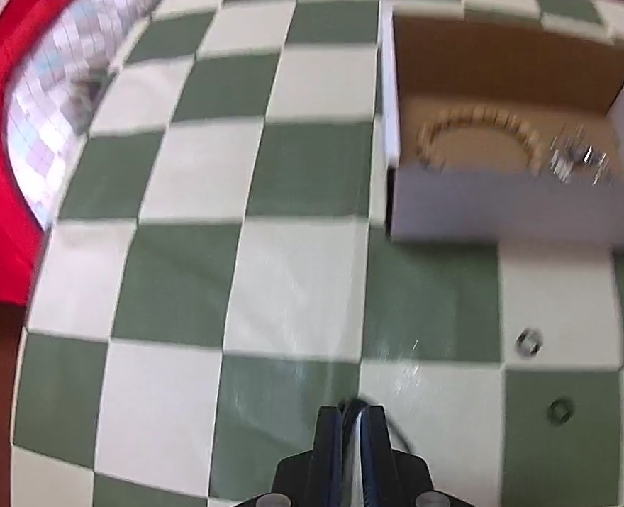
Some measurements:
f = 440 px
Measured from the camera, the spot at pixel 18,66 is 0.336 metres away.
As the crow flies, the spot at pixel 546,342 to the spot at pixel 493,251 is 0.061 metres.
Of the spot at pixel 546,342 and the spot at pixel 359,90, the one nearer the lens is the spot at pixel 546,342.
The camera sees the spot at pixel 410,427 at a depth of 0.203 metres.
